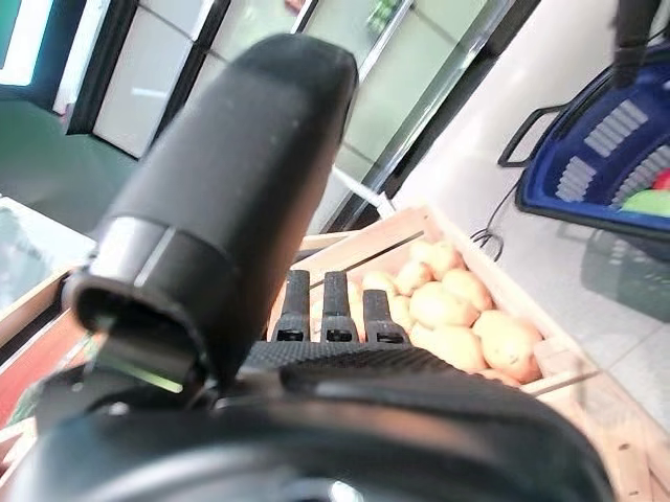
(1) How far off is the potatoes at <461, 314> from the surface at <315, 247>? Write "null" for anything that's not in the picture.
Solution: 34.8 cm
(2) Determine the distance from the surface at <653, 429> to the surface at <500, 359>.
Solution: 12.1 cm
